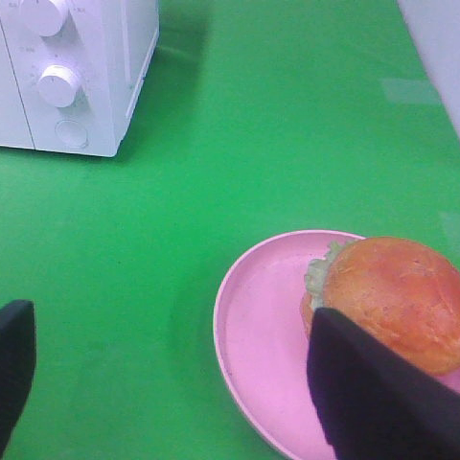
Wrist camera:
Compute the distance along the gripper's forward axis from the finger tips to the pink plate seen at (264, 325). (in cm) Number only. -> 24
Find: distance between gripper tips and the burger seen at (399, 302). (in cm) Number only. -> 25
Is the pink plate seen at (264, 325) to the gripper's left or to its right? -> right
